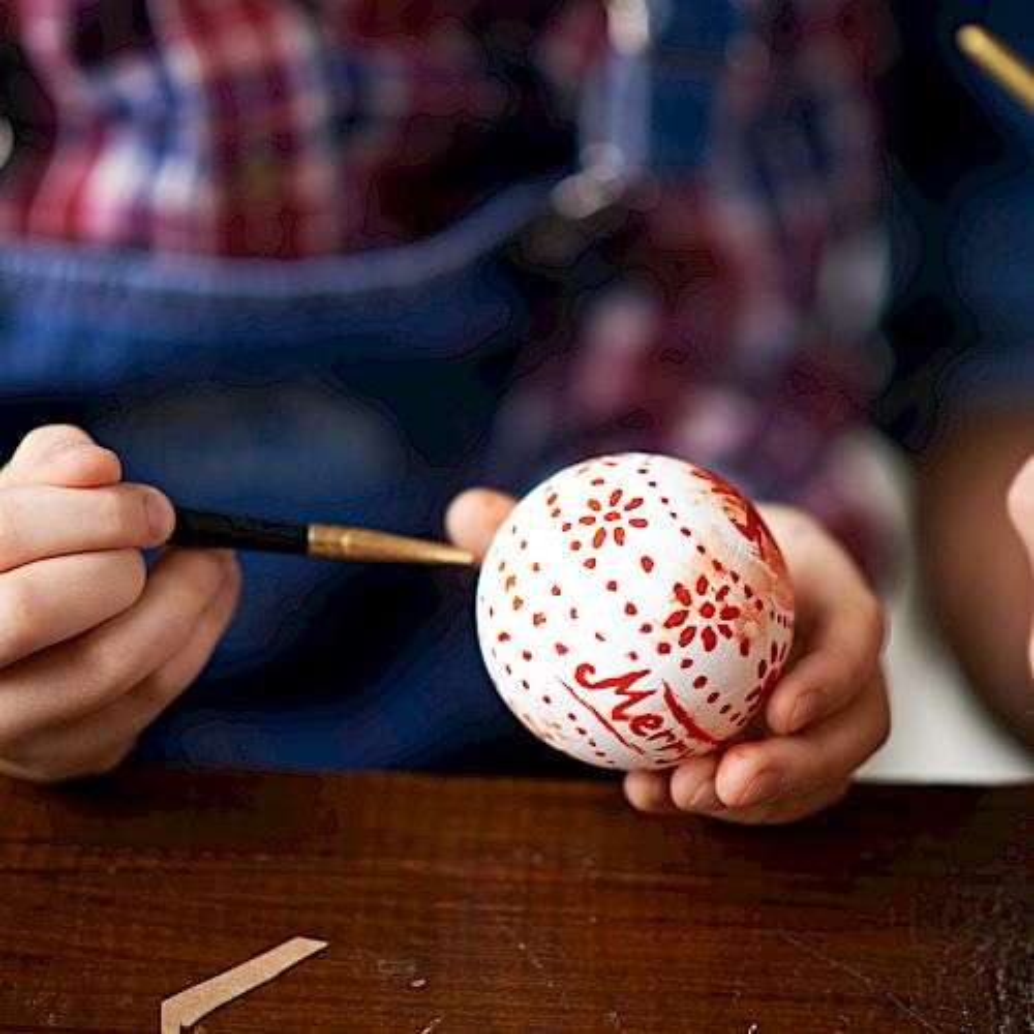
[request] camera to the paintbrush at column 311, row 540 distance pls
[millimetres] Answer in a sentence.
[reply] It's 569 millimetres away.
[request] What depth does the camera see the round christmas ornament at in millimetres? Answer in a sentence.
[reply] It's about 513 millimetres away.
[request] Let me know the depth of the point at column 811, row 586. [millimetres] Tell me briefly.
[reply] Close to 604 millimetres.
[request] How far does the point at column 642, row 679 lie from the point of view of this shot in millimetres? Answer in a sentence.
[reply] The camera is 515 millimetres from the point at column 642, row 679.
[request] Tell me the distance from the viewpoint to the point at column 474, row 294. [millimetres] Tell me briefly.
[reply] 761 millimetres.
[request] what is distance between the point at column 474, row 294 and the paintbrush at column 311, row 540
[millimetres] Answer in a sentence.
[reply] My estimate is 214 millimetres.
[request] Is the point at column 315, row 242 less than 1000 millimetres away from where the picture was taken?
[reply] yep
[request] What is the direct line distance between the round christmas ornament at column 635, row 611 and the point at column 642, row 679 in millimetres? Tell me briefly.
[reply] 17 millimetres or so.
